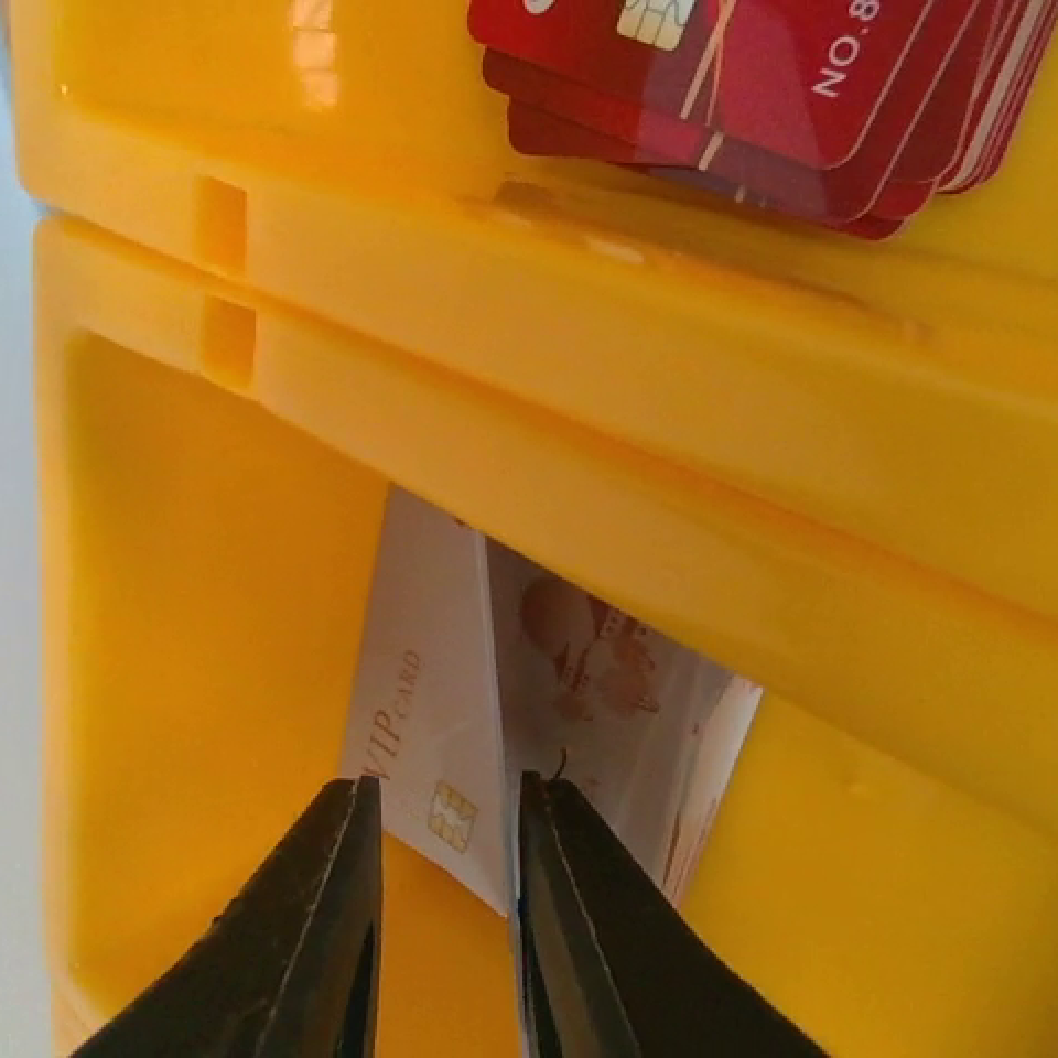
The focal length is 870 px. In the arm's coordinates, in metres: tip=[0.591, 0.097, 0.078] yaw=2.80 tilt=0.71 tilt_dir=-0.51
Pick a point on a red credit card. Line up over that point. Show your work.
Red credit card: pixel (787, 78)
Going straight down, the gripper lands at: (618, 700)
Error right in the image ≈ 0.012 m
Error up in the image ≈ 0.077 m
Image right, in the arm's axes = (cos(yaw), sin(yaw)) = (cos(2.80), sin(2.80)) = (-0.942, 0.335)
Image up, in the arm's axes = (-sin(yaw), cos(yaw)) = (-0.335, -0.942)
Move = error right · image right + error up · image up = 0.012 · (-0.942, 0.335) + 0.077 · (-0.335, -0.942) = (-0.037, -0.069) m
Target = tip + move = (0.591, 0.097) + (-0.037, -0.069) = (0.554, 0.028) m
Distance to move = √((-0.037)² + (-0.069)²) = 0.078 m
Lined up before the move (within 0.02 m)? 0.078 ≥ 0.02, so no
